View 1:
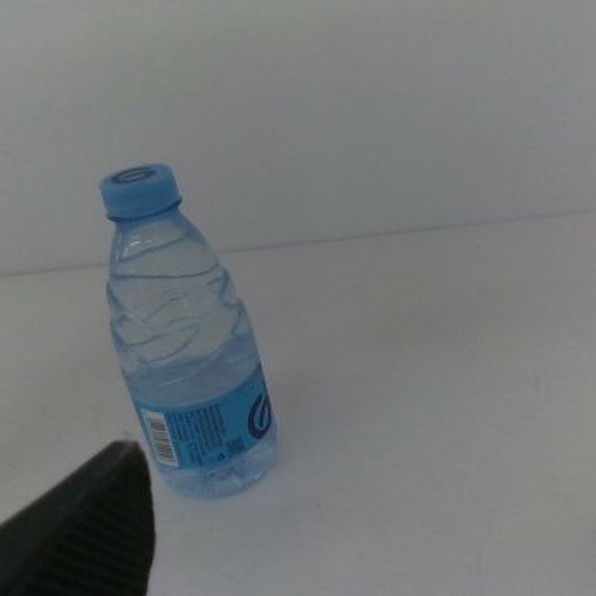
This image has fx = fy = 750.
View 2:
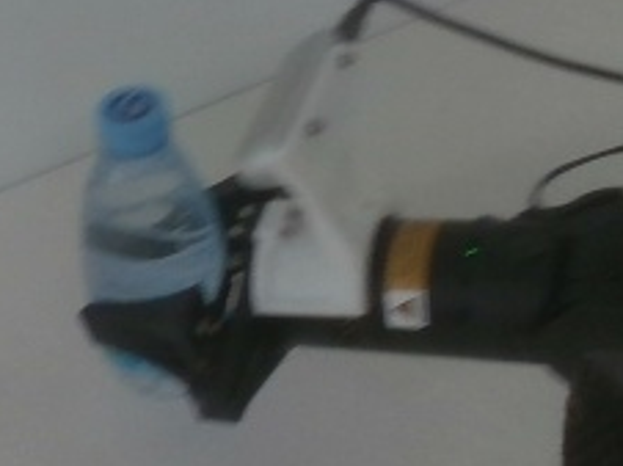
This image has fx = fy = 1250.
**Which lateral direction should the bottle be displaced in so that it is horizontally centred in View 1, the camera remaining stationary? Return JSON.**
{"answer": "right"}

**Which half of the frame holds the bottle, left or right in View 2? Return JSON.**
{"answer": "left"}

